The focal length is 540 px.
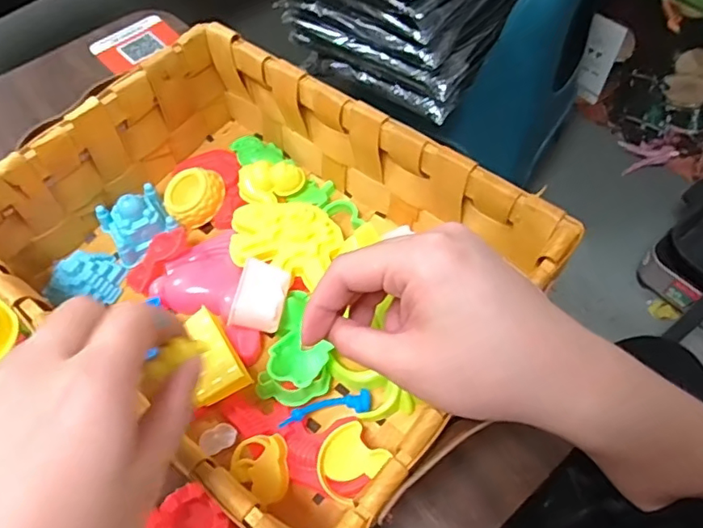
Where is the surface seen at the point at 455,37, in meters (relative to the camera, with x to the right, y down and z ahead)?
(0.161, -0.351, 0.862)

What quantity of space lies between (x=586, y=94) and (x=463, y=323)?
1.27m

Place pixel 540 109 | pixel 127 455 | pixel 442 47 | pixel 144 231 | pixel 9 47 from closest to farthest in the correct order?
pixel 127 455, pixel 144 231, pixel 442 47, pixel 540 109, pixel 9 47

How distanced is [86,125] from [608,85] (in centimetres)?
119.3

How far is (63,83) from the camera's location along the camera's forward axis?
533mm

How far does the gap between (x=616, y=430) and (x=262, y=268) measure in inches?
9.00

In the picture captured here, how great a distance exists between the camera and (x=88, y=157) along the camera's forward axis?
1.284ft

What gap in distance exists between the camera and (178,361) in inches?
9.00

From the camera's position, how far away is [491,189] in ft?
1.08

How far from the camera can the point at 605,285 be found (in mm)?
1410

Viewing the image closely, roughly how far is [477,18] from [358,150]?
0.63 metres

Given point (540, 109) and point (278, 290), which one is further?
point (540, 109)

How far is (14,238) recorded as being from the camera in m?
0.38

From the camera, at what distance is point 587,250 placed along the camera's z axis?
4.686 ft

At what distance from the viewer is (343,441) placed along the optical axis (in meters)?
0.32

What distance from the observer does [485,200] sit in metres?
0.34

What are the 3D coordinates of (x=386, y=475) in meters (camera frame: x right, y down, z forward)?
(0.016, 0.094, 0.237)

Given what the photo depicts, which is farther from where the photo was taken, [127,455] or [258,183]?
[258,183]

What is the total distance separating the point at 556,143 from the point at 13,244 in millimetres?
1290

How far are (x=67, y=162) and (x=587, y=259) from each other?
1330mm

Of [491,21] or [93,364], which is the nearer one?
[93,364]

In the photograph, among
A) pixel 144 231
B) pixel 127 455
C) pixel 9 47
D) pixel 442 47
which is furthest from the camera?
pixel 9 47

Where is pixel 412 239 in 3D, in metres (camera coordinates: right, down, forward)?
(0.026, -0.010, 0.235)
